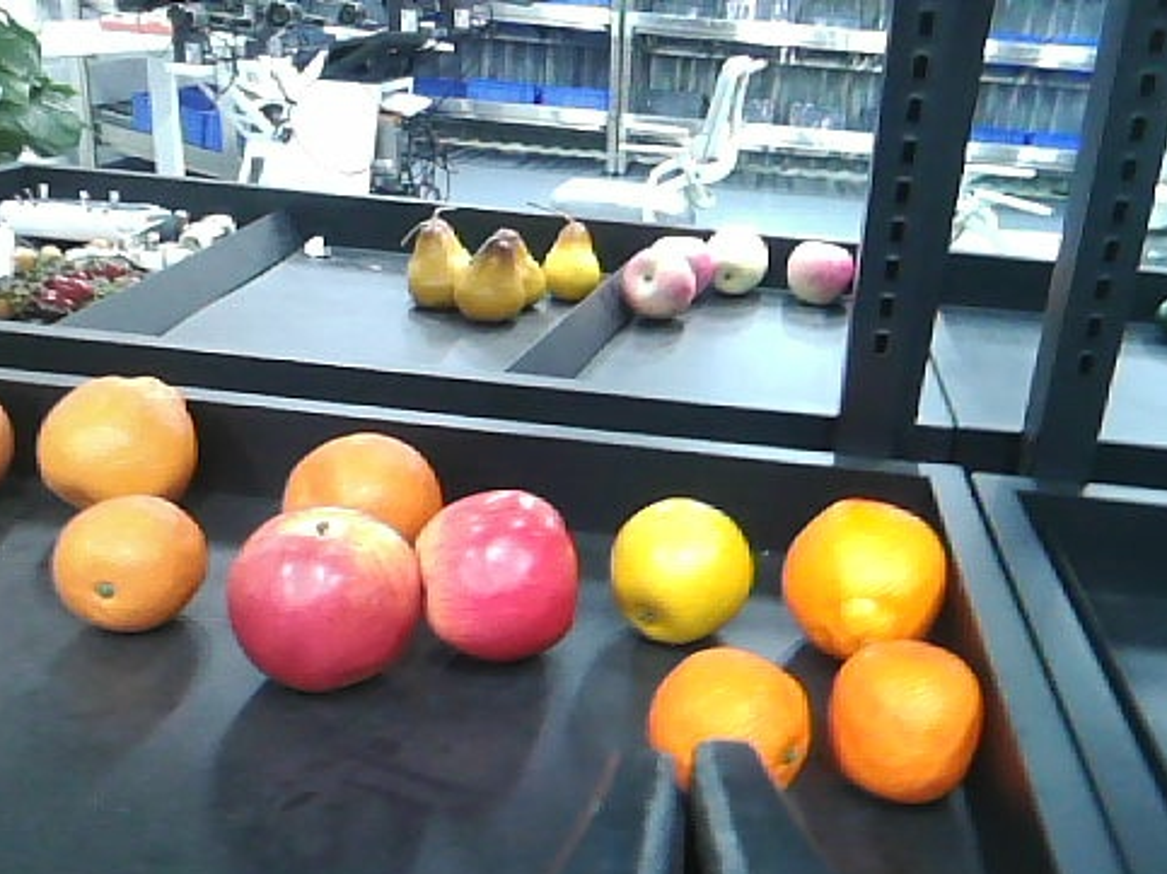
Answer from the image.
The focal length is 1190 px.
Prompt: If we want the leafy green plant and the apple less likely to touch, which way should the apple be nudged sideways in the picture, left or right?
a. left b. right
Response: b

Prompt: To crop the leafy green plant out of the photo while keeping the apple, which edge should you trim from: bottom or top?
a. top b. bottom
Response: a

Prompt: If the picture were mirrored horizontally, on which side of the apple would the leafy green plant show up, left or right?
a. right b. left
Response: a

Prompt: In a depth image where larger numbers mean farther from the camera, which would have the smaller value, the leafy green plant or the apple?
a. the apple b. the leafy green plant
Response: a

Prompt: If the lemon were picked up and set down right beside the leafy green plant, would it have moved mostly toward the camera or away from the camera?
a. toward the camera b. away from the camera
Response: b

